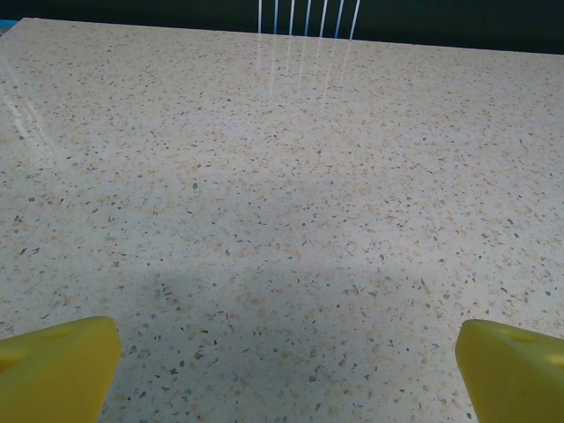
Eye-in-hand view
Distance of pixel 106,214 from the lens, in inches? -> The camera is 8.2 inches from pixel 106,214.
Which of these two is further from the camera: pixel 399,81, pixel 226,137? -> Pixel 399,81, by depth.
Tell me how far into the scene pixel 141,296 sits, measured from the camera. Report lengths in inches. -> Depth: 6.9 inches.
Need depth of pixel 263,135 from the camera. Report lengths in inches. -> It's about 10.6 inches away.
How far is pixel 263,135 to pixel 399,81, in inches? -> I'd say 6.5 inches.
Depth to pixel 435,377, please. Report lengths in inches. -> Somewhere near 6.3 inches.
